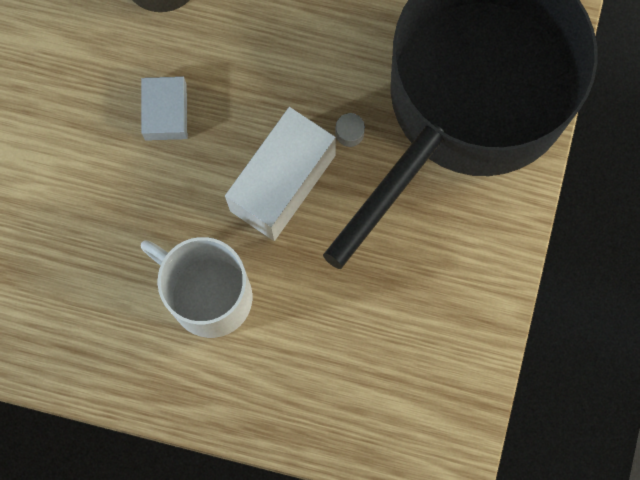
Checking: how far is the pot located at (479, 91) from my camera right now? I need it in cm. Answer: 137 centimetres
Checking: how far is the cylinder located at (350, 129) from my camera right now? I need it in cm. Answer: 134 centimetres
Checking: how far is the block located at (281, 173) from my camera right now? I need it in cm. Answer: 129 centimetres
Checking: how far is the mug located at (203, 285) from my camera right now? I need it in cm. Answer: 133 centimetres
